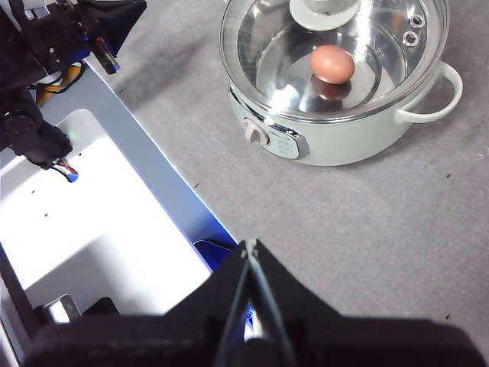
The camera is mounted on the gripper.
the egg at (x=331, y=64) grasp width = 0.05 metres.
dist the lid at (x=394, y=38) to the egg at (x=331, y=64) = 0.08 metres.
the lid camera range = 0.42 metres.
